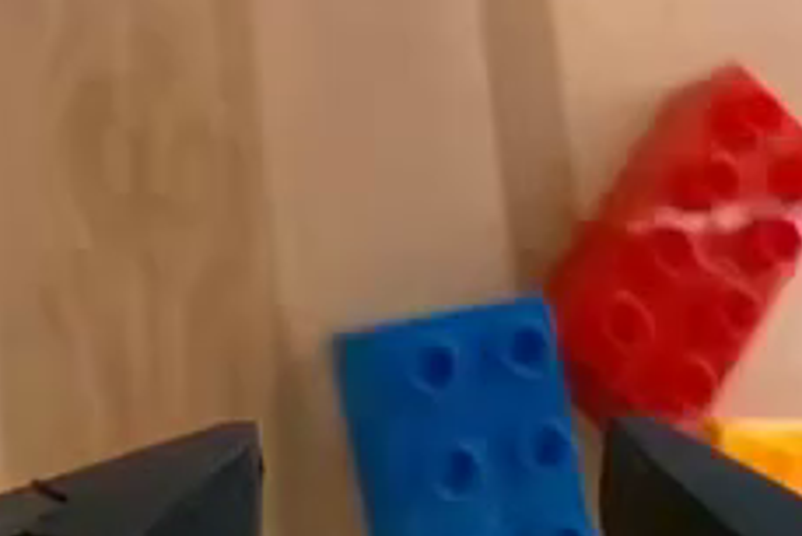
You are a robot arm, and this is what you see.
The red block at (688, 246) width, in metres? Something like 0.033 m.
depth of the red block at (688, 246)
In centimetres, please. Roughly 19.2 cm.
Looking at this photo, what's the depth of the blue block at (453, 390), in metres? 0.173 m.
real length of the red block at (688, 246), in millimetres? It's 67 mm long.
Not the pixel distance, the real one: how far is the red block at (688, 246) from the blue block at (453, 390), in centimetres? I'd say 5.1 cm.
